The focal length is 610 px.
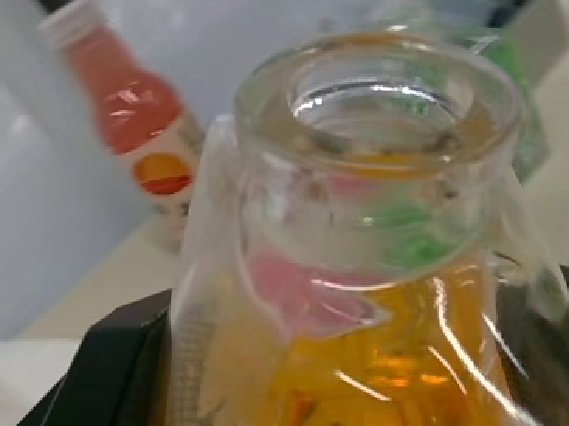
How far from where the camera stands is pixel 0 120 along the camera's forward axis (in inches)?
23.10

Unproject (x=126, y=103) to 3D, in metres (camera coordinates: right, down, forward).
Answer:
(-0.104, -0.072, 0.408)

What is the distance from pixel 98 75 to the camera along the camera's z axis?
40.1 cm

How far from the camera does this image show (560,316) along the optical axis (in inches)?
2.89

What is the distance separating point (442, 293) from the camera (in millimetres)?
74

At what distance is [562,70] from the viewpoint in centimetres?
44.1

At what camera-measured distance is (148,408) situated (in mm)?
69

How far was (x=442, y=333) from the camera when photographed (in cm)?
7.1

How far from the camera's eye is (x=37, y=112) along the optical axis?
602 mm

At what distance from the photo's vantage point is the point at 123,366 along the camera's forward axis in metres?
0.07
